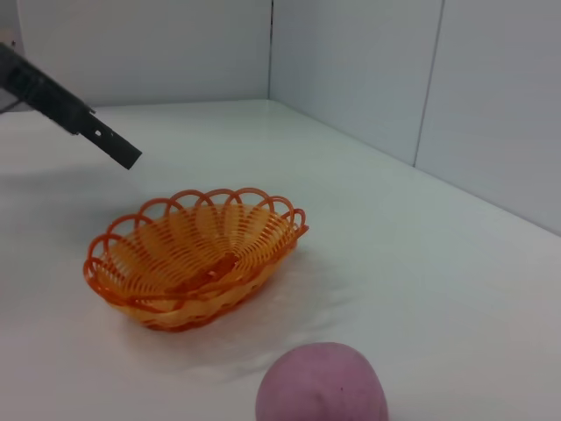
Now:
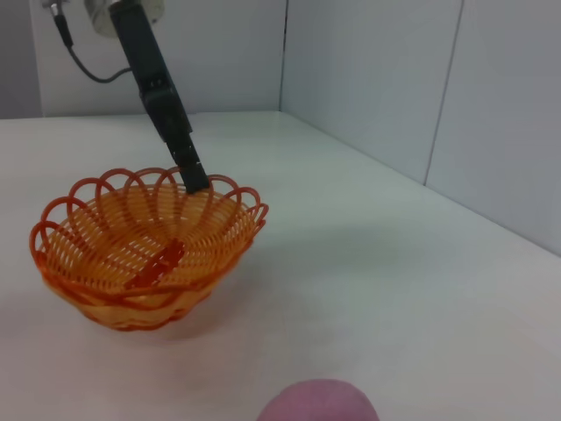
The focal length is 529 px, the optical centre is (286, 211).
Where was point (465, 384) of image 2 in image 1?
[456, 348]
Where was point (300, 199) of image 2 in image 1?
[293, 183]
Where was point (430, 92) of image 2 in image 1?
[418, 75]
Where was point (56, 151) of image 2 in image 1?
[51, 142]
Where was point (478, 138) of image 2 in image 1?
[465, 118]
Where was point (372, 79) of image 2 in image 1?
[360, 65]
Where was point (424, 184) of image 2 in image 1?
[414, 165]
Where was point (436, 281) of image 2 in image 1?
[427, 255]
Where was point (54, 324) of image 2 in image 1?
[61, 303]
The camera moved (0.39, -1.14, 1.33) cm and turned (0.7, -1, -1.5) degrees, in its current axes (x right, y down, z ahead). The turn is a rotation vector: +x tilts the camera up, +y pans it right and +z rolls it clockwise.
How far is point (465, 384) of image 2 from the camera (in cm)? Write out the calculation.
Match in image 1: (456, 348)
Lens distortion: small
With the camera's turn undone = (456, 348) rotated by (-0.7, 1, 1.5) degrees = (463, 360)
Parallax in y = 360 - 384 = -24 px
Pixels from centre = 360 - 211 = 149 px
Depth = (focal length * move down - pixels from centre * move ahead) / parallax = (529 * (-1.14) - 149 * 1.33) / (-24) = (-603.06 - 198.17) / (-24) = -801.23 / (-24) = 33.4 cm
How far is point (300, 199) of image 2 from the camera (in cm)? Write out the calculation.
Match in image 1: (293, 183)
Lens distortion: small
With the camera's turn undone = (293, 183) rotated by (-0.7, 1, 1.5) degrees = (303, 190)
Parallax in y = 190 - 199 = -9 px, too small to triangulate
Depth by eye ~ 59.0 cm
